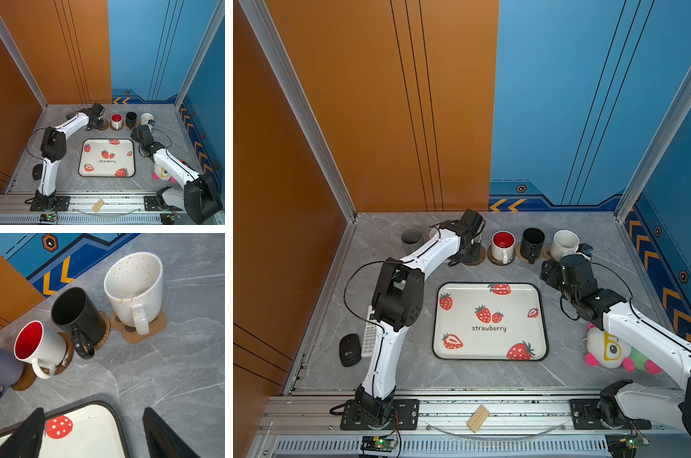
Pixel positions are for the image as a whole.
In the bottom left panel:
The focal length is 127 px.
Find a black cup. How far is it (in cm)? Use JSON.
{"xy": [79, 316], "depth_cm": 21.4}
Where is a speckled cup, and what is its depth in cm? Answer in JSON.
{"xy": [134, 291], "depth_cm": 27.5}
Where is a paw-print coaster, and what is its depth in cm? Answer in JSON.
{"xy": [157, 324], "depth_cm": 24.8}
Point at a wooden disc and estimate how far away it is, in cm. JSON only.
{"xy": [24, 379], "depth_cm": 34.2}
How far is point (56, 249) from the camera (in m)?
0.383
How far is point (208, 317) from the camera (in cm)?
22.1
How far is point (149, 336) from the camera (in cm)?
25.2
